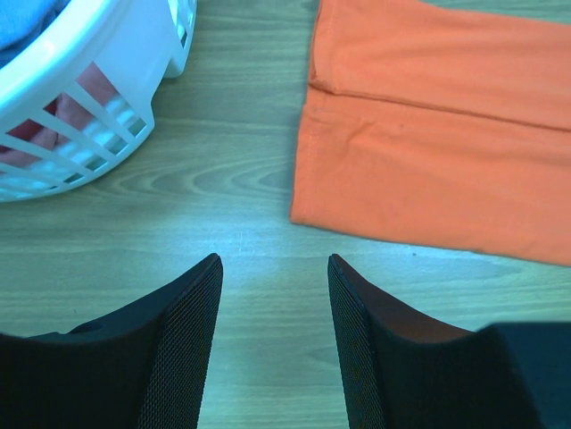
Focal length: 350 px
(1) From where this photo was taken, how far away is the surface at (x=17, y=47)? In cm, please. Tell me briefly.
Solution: The estimated depth of the surface at (x=17, y=47) from the camera is 18.4 cm.
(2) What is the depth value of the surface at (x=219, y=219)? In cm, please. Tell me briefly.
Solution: The surface at (x=219, y=219) has a depth from the camera of 29.7 cm.
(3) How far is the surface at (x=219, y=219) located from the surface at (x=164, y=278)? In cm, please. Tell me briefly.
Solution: The surface at (x=219, y=219) and the surface at (x=164, y=278) sit about 6.6 cm from each other.
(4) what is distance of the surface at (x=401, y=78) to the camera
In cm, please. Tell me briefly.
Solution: Looking through the camera, the surface at (x=401, y=78) is about 31.7 cm away.
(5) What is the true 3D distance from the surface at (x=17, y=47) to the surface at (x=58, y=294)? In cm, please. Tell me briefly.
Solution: Going straight from the surface at (x=17, y=47) to the surface at (x=58, y=294) covers 19.0 cm.
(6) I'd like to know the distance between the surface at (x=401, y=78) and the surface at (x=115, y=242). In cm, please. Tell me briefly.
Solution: A string stretched from the surface at (x=401, y=78) to the surface at (x=115, y=242) would measure 29.1 cm.
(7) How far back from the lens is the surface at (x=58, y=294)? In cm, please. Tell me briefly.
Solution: The surface at (x=58, y=294) lies at roughly 28.6 cm from the camera.
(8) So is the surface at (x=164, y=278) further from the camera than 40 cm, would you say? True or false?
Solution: False
